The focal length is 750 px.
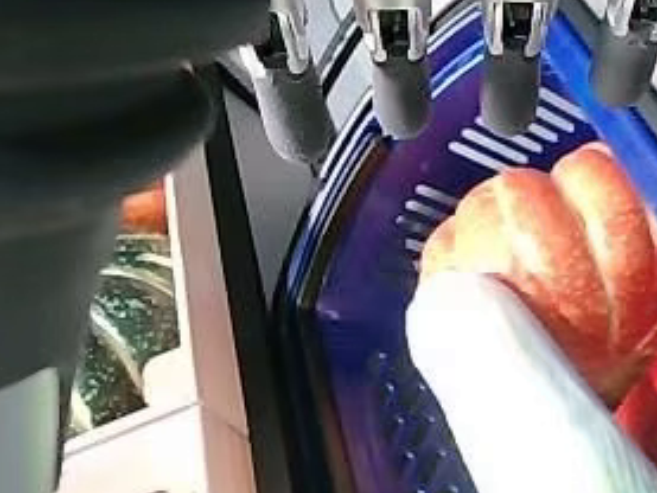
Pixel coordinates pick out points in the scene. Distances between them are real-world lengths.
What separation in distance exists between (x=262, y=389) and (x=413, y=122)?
0.347 metres

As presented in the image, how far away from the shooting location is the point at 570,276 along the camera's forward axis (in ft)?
1.392

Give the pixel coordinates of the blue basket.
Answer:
(354,489)

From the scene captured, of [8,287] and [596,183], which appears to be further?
[596,183]

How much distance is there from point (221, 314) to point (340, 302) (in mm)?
89

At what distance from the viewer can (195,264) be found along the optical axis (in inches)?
20.72

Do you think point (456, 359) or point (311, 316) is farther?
point (311, 316)

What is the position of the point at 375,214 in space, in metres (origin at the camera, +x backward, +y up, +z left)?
(-0.555, 0.023, -0.035)

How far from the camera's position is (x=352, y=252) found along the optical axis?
56.3cm

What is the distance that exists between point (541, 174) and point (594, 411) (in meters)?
0.170

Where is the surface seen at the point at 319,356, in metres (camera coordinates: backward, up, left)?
(-0.525, -0.076, 0.006)

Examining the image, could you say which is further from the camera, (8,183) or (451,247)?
(451,247)

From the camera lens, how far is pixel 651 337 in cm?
42.9

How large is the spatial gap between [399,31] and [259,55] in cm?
2.7

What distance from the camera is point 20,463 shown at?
7.2cm

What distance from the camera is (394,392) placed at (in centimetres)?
53.8

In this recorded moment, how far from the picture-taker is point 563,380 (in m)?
0.372

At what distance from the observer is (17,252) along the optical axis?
6.3cm
